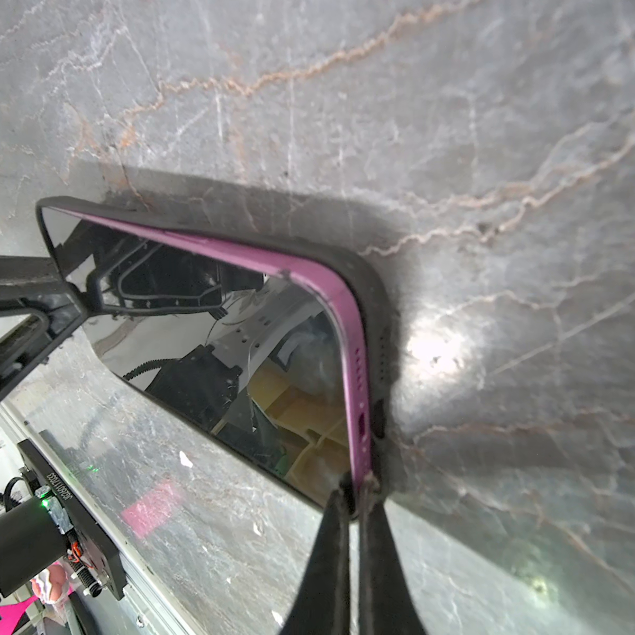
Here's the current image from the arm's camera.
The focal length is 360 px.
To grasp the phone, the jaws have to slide left.
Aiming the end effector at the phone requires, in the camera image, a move up.
